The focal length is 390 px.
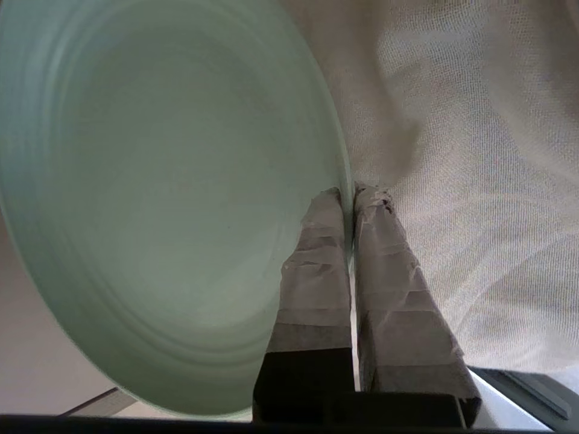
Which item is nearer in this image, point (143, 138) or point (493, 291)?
point (493, 291)

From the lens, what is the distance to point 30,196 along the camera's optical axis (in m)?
0.212

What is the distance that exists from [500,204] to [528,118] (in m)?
0.030

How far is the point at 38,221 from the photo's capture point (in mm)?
215

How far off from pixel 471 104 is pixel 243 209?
107 millimetres

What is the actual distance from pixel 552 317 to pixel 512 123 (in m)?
0.081

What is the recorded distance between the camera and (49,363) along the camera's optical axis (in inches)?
10.04

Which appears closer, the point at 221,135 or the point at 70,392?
the point at 221,135

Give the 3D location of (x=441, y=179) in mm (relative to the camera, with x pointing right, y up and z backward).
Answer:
(56, 14, -139)

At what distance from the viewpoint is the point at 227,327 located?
0.671 feet

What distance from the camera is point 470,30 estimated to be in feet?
0.392

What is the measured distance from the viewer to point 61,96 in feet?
0.653

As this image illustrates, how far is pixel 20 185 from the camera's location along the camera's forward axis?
0.209 meters

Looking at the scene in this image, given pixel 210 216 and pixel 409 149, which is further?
pixel 210 216

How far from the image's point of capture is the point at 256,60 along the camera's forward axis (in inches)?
6.04

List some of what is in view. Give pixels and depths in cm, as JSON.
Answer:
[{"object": "plate", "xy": [158, 199], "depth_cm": 20.5}]

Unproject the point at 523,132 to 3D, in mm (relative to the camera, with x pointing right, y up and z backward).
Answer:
(74, 27, -118)

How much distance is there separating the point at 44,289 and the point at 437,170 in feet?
0.675
